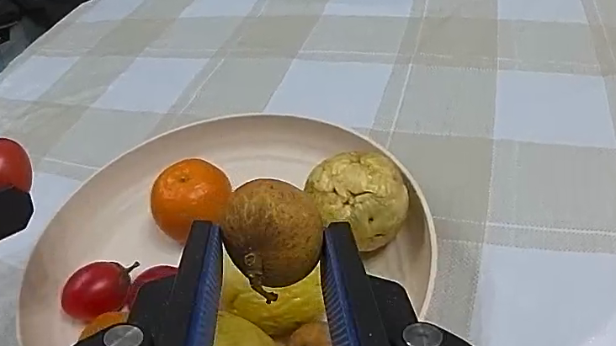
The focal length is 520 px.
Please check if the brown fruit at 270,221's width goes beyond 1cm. Yep
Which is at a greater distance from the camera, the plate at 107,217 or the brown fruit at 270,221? The plate
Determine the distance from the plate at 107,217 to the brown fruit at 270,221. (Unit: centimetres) Around 19.7cm
